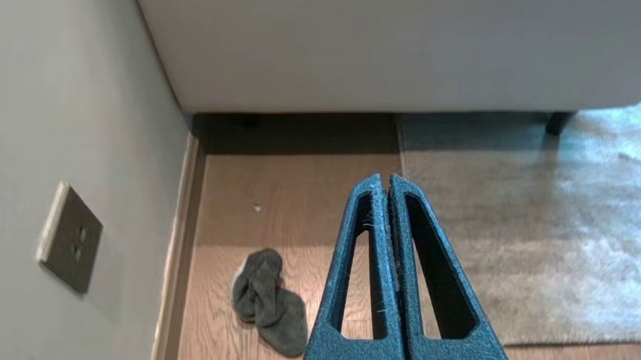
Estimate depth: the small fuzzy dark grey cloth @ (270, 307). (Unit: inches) The camera is 30.0 in from the small fuzzy dark grey cloth @ (270, 307).
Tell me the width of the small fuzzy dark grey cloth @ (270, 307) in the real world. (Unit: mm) Looks like 98 mm.
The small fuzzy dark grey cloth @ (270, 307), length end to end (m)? Estimated 0.173 m.
